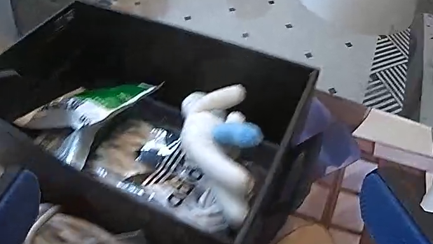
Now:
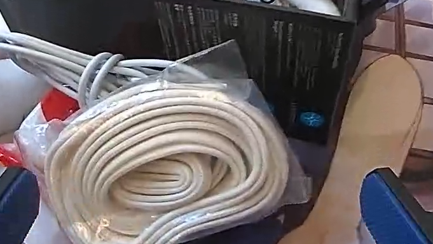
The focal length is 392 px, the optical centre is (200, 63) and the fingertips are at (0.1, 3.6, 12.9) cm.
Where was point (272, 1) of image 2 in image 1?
[196, 182]
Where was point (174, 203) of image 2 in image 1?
out of view
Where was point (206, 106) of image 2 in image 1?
out of view
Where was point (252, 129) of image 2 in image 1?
out of view
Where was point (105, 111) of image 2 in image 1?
out of view
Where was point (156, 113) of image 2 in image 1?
out of view
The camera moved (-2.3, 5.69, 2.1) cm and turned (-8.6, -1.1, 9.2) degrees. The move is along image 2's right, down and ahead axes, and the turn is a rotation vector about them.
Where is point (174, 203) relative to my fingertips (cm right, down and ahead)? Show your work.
In image 1: out of view, so can't triangulate
Estimated depth ≈ 12.6 cm
Right of the camera ≈ -0.9 cm
Down from the camera ≈ 4.7 cm
From the fingertips = (right, down, depth) - fingertips = (-0.9, 4.7, 12.6) - (0.1, 3.6, 12.9) = (-1.0, 1.1, -0.3) cm
Between the fingers? yes
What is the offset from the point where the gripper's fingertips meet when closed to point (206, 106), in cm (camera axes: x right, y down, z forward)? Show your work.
In image 1: out of view, so can't triangulate
Estimated depth ≈ 12.6 cm
Right of the camera = (x - centre x) × depth / focal length = (206 - 200) × 12.6 / 392 = 0.2 cm
Down from the camera = (y - centre y) × depth / focal length = (106 - 63) × 12.6 / 392 = 1.4 cm
From the fingertips = (right, down, depth) - fingertips = (0.2, 1.4, 12.6) - (0.1, 3.6, 12.9) = (0.1, -2.2, -0.3) cm
Between the fingers? no
